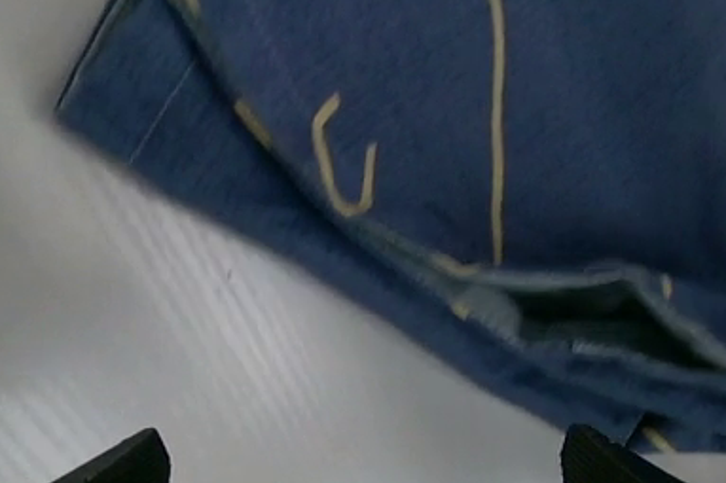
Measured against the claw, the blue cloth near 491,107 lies right.
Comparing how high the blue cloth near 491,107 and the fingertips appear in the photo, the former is higher.
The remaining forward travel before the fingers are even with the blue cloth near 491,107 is 0.137 m.
